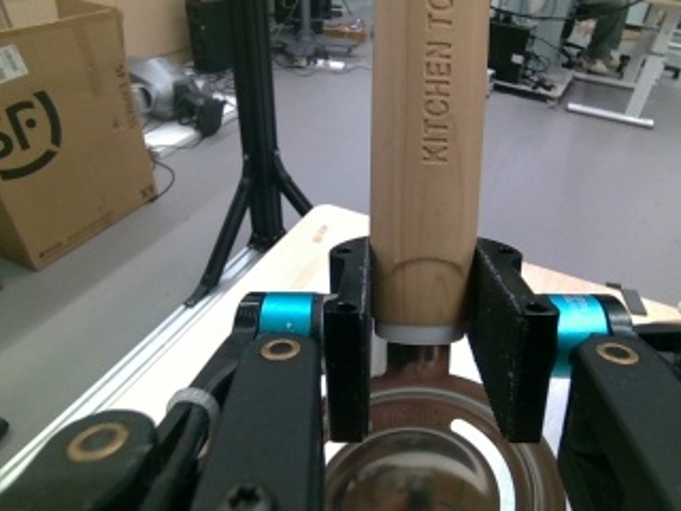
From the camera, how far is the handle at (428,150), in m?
0.09
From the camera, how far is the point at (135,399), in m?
0.45
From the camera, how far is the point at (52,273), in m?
1.45
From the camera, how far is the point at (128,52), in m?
2.53
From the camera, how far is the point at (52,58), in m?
1.30
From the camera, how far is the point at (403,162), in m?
0.09
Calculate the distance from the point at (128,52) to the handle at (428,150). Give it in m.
2.88
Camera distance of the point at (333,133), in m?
2.23
